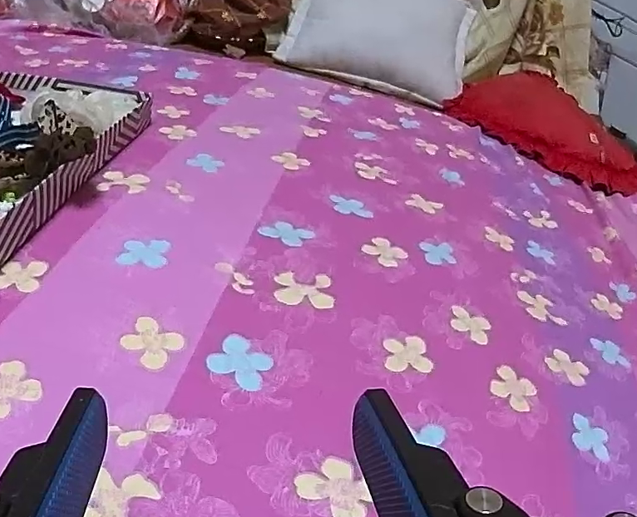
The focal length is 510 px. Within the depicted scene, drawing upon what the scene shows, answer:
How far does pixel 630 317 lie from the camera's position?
46.7cm

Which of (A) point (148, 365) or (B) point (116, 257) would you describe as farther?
(B) point (116, 257)

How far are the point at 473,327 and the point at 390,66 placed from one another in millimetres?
791

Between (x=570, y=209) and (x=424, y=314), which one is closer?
(x=424, y=314)

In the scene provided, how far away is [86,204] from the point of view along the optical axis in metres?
0.387

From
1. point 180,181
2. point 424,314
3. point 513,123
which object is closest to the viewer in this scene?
point 424,314

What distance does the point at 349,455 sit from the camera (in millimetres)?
261

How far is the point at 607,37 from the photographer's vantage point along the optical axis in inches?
45.55

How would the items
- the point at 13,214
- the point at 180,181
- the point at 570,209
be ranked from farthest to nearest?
the point at 570,209 → the point at 180,181 → the point at 13,214

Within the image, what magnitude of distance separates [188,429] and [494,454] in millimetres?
182

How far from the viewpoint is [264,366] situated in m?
0.297

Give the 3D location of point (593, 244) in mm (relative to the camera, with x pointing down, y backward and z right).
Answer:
(-19, -593, 357)

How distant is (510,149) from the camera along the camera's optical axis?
2.670 ft

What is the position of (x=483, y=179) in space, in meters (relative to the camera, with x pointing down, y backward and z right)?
(-0.105, -0.660, 0.224)

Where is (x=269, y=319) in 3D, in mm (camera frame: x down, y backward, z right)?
(40, -332, -31)

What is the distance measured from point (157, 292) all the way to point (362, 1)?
97.8cm

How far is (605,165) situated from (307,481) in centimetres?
80.5

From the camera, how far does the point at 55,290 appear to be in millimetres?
300

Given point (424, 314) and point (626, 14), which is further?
point (626, 14)

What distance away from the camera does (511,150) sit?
81.4 cm

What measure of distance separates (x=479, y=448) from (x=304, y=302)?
0.154 m

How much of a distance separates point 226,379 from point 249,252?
129 mm

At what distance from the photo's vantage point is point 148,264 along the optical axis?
346 mm
